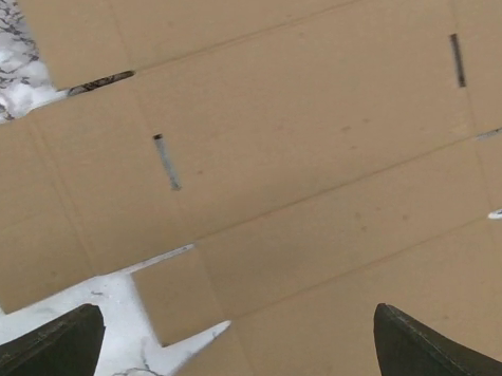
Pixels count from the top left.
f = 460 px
Project the fingertip-to-corrugated paper box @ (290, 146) vector onto the approach axis: how long is it? Answer in inches. Digits only. 5.2
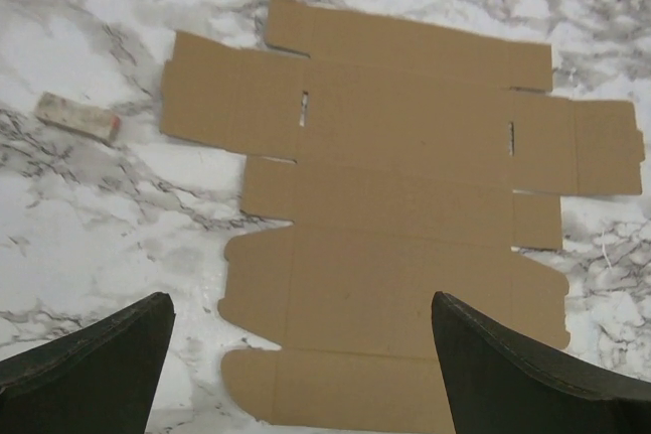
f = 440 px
Project the fingertip-to-cardboard @ (404, 120) vector onto the approach axis: how long is it? Answer in inches. Digits only. 8.9
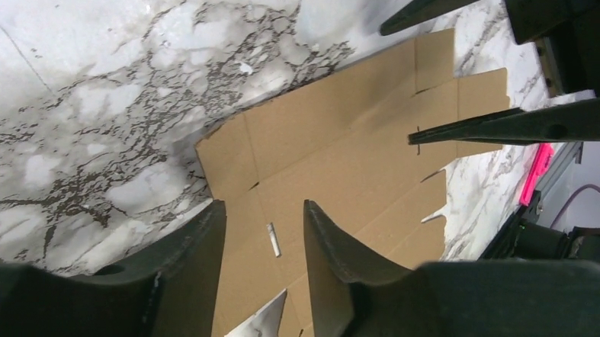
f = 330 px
Project the fingertip-to-paper box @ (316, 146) vector onto the approach axis: how long is it? Answer in inches. Digits only. 3.1
